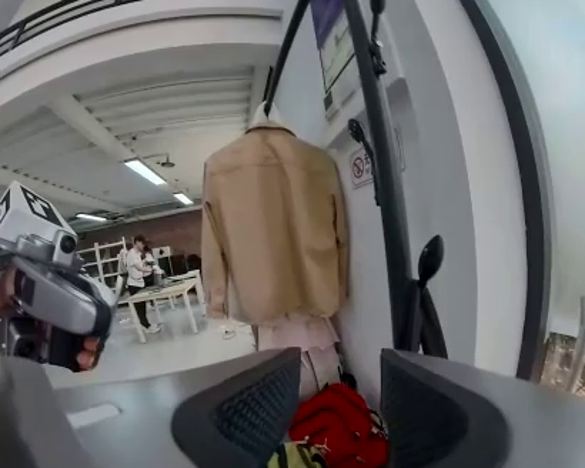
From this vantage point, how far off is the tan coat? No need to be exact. 795 mm
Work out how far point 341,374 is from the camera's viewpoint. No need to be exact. 940 mm
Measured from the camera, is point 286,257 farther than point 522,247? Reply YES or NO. YES
